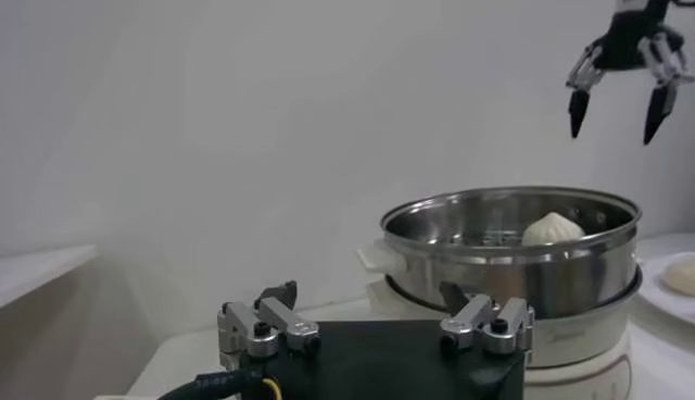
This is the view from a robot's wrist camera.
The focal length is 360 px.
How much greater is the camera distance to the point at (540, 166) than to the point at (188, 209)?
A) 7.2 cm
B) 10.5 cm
B)
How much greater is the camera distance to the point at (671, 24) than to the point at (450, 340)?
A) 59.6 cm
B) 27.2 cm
A)
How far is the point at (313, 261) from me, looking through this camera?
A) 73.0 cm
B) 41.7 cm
A)
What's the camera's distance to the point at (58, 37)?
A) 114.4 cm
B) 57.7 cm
B)
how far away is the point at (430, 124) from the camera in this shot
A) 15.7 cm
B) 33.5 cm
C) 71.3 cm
C)
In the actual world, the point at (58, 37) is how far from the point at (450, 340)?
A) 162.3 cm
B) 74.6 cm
B)
